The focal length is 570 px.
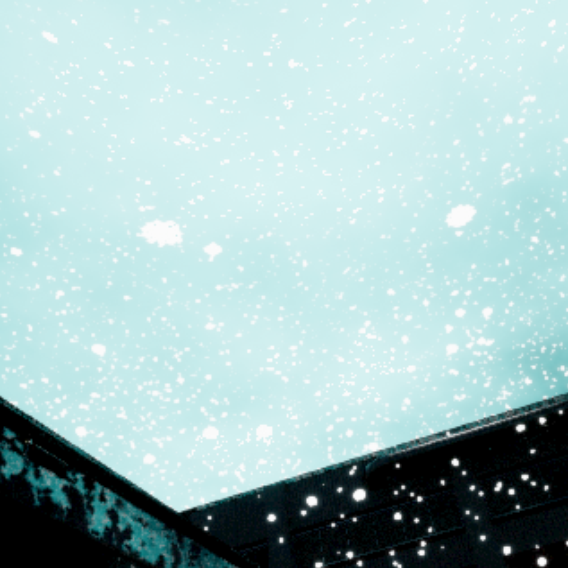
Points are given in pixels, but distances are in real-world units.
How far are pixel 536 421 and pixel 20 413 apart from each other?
22037mm

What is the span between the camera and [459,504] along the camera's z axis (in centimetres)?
2042

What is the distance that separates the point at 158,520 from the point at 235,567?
561mm

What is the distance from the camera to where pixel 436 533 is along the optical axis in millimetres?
20224

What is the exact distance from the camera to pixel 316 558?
852 inches

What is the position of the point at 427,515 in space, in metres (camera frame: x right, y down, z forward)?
(5.61, 9.21, 20.97)

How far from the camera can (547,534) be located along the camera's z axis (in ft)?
60.8

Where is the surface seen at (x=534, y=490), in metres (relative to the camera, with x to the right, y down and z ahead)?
(9.54, 7.93, 19.92)

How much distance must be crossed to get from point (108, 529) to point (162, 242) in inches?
56.5

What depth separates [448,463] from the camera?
21.7 metres

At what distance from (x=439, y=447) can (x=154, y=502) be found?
2123 cm

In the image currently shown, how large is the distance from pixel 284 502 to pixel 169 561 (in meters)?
23.4

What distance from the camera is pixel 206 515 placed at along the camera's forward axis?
24940mm

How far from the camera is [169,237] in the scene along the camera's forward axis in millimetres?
2778

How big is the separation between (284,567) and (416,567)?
5354 millimetres

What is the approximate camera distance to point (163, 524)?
6.32 feet

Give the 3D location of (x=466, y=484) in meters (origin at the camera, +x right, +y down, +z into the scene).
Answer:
(7.13, 7.95, 20.82)

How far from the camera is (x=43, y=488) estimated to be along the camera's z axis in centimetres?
143
